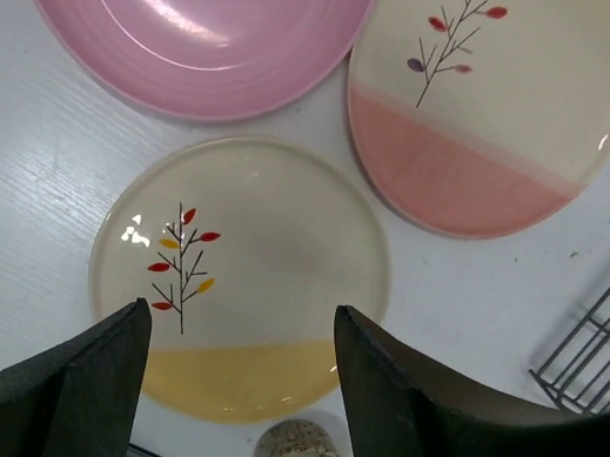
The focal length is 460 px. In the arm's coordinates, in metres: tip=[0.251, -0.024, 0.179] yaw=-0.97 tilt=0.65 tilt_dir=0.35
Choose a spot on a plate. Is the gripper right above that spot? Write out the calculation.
Plate: at (243, 240)
Going straight down, the gripper lands at: (205, 221)
Error right in the image ~ 0.026 m
Error up in the image ~ -0.014 m
Image right, in the arm's axes = (cos(yaw), sin(yaw)) = (cos(-0.97), sin(-0.97)) = (0.565, -0.825)
Image up, in the arm's axes = (-sin(yaw), cos(yaw)) = (0.825, 0.565)
Move = error right * image right + error up * image up = 0.026 * (0.565, -0.825) + (-0.014) * (0.825, 0.565) = (0.003, -0.029) m
Target = tip + move = (0.251, -0.024) + (0.003, -0.029) = (0.254, -0.053) m
Length of the move = sqrt(0.003**2 + (-0.029)**2) = 0.029 m
Lined up (within 0.02 m)? 0.029 >= 0.02, so no
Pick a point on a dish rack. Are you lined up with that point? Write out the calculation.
Dish rack: at (594, 381)
Going straight down, the gripper lands at: (205, 221)
Error right in the image ~ 0.334 m
Error up in the image ~ -0.146 m
Image right, in the arm's axes = (cos(yaw), sin(yaw)) = (cos(-0.97), sin(-0.97)) = (0.565, -0.825)
Image up, in the arm's axes = (-sin(yaw), cos(yaw)) = (0.825, 0.565)
Move = error right * image right + error up * image up = 0.334 * (0.565, -0.825) + (-0.146) * (0.825, 0.565) = (0.068, -0.358) m
Target = tip + move = (0.251, -0.024) + (0.068, -0.358) = (0.319, -0.382) m
Length of the move = sqrt(0.068**2 + (-0.358)**2) = 0.364 m
Lined up (within 0.02 m)? 0.364 >= 0.02, so no
